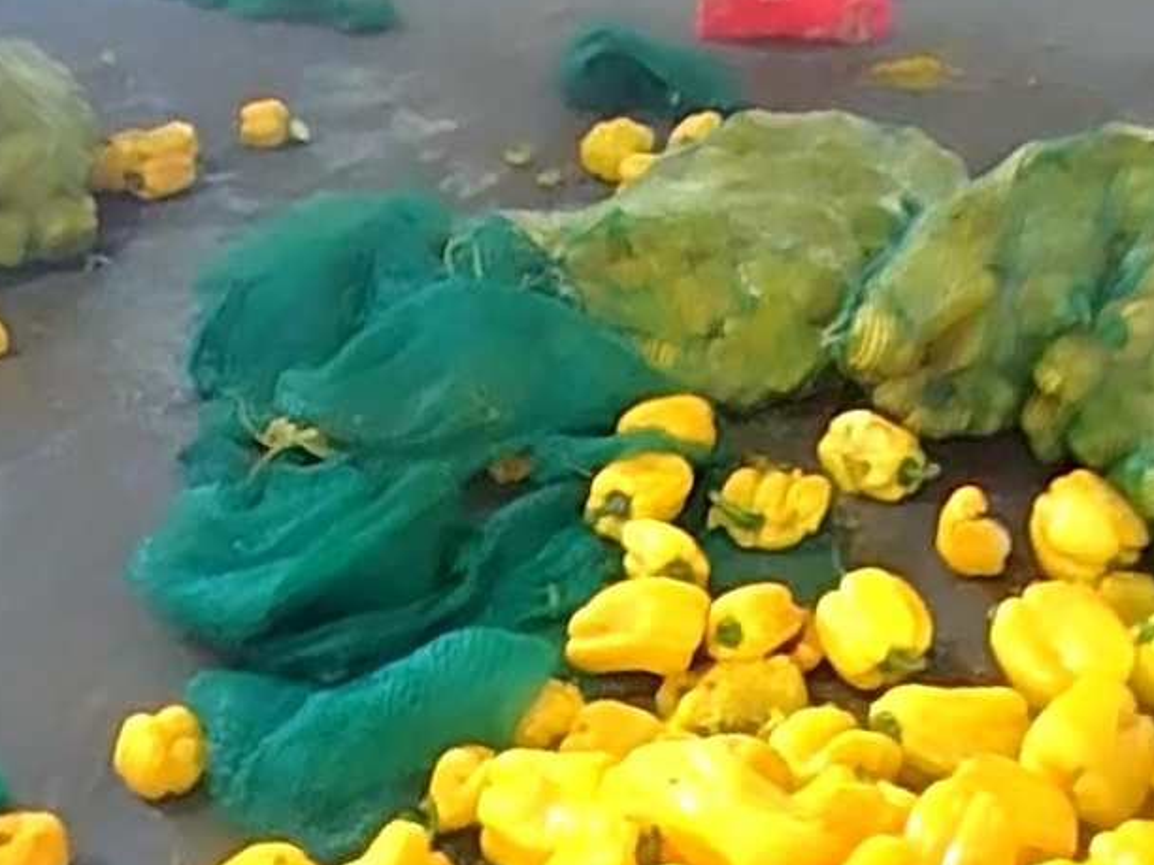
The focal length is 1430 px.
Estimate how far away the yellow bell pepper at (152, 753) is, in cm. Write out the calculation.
Endpoints: (159, 707), (159, 802)
Real size ≈ 7.0 cm
Size in the image = 802 - 707 = 95 px
Distance from the camera = focal length · real size / size in the image = 1430 · 7.0 / 95 = 105.4 cm
